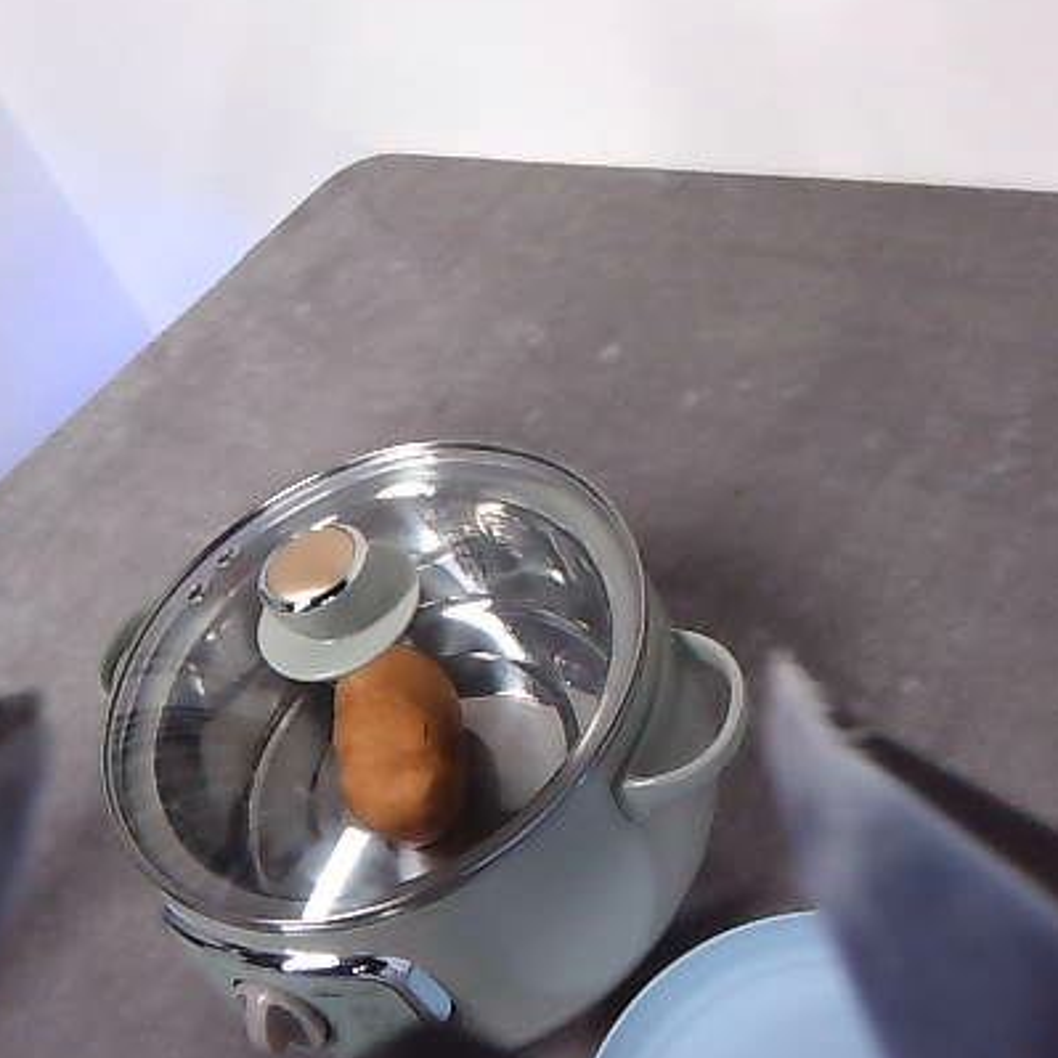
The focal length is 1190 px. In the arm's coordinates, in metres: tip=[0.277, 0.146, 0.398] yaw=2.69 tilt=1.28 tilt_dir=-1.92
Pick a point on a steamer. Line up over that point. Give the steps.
Steamer: at (422, 757)
Going straight down, the gripper lands: below the image
Gap right in the image ≈ -0.084 m
Gap up in the image ≈ 0.227 m
Image right, in the arm's axes = (cos(yaw), sin(yaw)) = (cos(2.69), sin(2.69)) = (-0.900, 0.436)
Image up, in the arm's axes = (-sin(yaw), cos(yaw)) = (-0.436, -0.900)
Move = gap right × image right + gap up × image up = -0.084 × (-0.900, 0.436) + 0.227 × (-0.436, -0.900) = (-0.023, -0.241) m
New position = tip + move = (0.277, 0.146) + (-0.023, -0.241) = (0.254, -0.095) m
Length of the move = √((-0.023)² + (-0.241)²) = 0.242 m
Lined up to begin with (within 0.02 m)? 0.242 ≥ 0.02, so no
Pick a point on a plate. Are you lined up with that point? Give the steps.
Plate: at (741, 1035)
Going straight down, the gripper lands: below the image
Gap right in the image ≈ 0.016 m
Gap up in the image ≈ 0.140 m
Image right, in the arm's axes = (cos(yaw), sin(yaw)) = (cos(2.69), sin(2.69)) = (-0.900, 0.436)
Image up, in the arm's axes = (-sin(yaw), cos(yaw)) = (-0.436, -0.900)
Move = gap right × image right + gap up × image up = 0.016 × (-0.900, 0.436) + 0.140 × (-0.436, -0.900) = (-0.075, -0.119) m
New position = tip + move = (0.277, 0.146) + (-0.075, -0.119) = (0.202, 0.027) m
Length of the move = √((-0.075)² + (-0.119)²) = 0.141 m
Lined up (within 0.02 m)? 0.141 ≥ 0.02, so no
